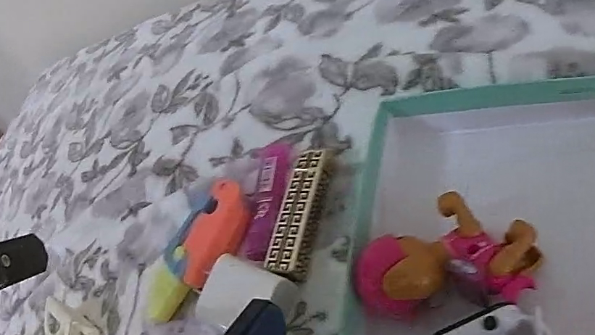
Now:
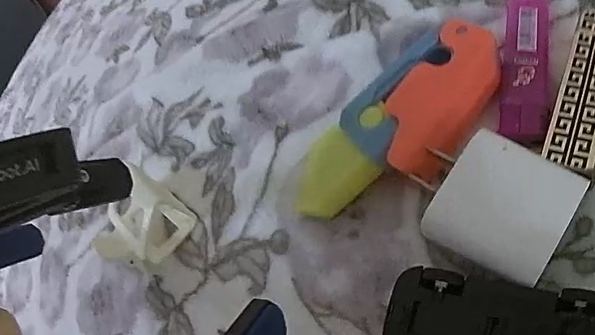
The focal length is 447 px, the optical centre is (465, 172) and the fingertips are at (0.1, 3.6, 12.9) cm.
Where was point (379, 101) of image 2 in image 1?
[182, 242]
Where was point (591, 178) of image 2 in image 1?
[291, 276]
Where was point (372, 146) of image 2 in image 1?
[179, 272]
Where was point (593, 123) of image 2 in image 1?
[294, 238]
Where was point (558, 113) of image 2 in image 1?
[275, 234]
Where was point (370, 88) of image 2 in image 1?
[178, 234]
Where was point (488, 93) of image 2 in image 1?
[242, 227]
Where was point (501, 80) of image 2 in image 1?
[250, 215]
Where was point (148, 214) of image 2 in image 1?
[67, 330]
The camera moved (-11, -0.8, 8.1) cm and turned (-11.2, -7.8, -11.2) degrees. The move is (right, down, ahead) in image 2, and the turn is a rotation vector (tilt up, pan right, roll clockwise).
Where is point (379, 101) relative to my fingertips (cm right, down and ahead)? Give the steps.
Same point in image 1: (182, 242)
Lens distortion: too large to triangulate
Depth by eye ≈ 18.5 cm
Right of the camera ≈ -3.7 cm
Down from the camera ≈ -3.0 cm
From the fingertips = (right, down, depth) - fingertips = (-3.7, -3.0, 18.5) - (0.1, 3.6, 12.9) = (-3.8, -6.6, 5.6) cm
Between the fingers? no
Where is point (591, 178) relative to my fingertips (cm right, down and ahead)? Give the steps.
Same point in image 1: (291, 276)
Lens distortion: too large to triangulate
Depth by eye ≈ 15.9 cm
Right of the camera = (x - centre x) * depth / focal length = (591 - 465) * 15.9 / 447 = 4.5 cm
Down from the camera = (y - centre y) * depth / focal length = (178 - 172) * 15.9 / 447 = 0.2 cm
From the fingertips = (right, down, depth) - fingertips = (4.5, 0.2, 15.9) - (0.1, 3.6, 12.9) = (4.4, -3.4, 3.0) cm
Between the fingers? no
